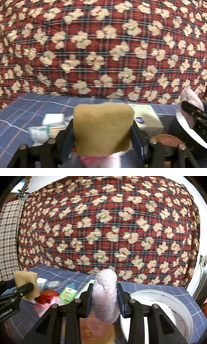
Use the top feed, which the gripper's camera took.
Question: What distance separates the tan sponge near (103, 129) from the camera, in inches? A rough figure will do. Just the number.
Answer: 4

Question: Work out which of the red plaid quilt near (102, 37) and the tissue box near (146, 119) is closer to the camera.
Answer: tissue box

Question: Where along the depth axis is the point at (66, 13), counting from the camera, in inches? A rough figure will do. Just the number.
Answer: 14

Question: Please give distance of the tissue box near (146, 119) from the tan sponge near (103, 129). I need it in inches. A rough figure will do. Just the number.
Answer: 8

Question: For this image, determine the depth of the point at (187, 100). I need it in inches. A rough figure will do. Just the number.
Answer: 6

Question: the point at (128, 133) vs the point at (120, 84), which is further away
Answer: point at (120, 84)

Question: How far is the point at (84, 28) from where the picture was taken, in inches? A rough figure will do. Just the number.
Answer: 15

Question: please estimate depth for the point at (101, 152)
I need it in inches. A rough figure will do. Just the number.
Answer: 4

